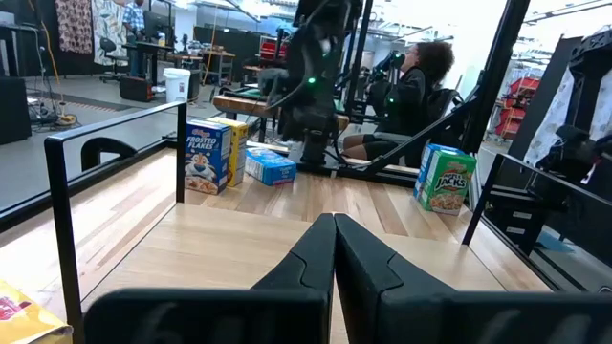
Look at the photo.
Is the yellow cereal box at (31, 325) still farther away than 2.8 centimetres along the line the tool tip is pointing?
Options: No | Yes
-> Yes
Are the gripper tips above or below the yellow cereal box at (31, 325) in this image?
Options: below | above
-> above
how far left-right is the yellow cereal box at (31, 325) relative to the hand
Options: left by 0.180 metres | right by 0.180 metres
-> left by 0.180 metres
